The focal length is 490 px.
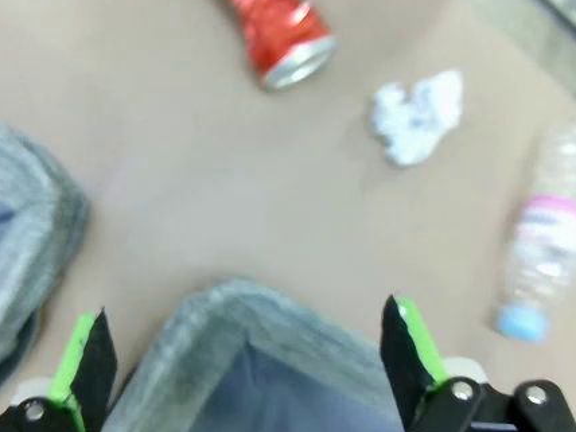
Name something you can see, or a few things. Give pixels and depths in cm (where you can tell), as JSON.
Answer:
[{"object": "white paper ball", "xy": [420, 116], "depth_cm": 31.0}, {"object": "clear bottle", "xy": [541, 246]}]

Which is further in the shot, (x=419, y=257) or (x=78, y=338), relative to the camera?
(x=419, y=257)

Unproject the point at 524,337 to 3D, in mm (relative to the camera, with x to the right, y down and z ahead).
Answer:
(166, 85, 311)

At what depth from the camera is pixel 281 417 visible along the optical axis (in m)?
0.288

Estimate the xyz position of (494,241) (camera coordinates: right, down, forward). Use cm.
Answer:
(15.3, 2.0, 34.3)

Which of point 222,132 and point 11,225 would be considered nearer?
point 11,225

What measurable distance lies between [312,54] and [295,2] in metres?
0.035

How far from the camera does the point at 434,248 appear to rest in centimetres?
33.0

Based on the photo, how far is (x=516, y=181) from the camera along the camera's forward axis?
1.158ft

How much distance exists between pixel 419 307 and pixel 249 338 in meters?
0.119

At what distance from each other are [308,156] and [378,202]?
0.056m

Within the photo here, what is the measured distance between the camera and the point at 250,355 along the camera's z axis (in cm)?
28.6

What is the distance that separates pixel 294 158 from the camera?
0.312m

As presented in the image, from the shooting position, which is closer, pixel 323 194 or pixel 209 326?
pixel 209 326

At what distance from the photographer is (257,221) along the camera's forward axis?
303 millimetres

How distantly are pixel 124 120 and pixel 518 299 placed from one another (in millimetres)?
295

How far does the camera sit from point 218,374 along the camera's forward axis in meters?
0.277

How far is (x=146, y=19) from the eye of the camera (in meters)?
0.296
